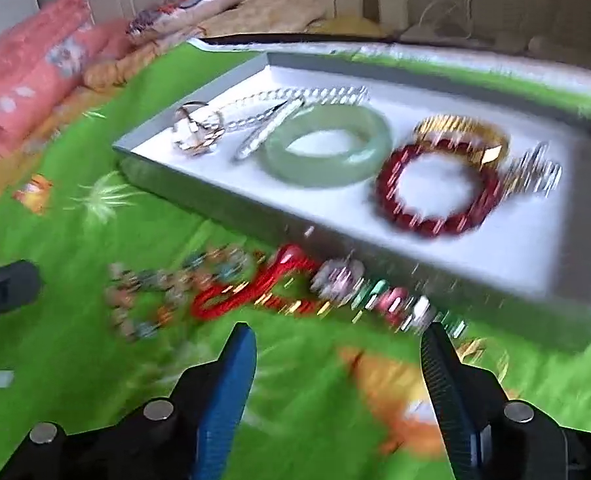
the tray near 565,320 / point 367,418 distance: 83 mm
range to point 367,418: 136 mm
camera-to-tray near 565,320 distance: 123 mm
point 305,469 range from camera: 126 mm
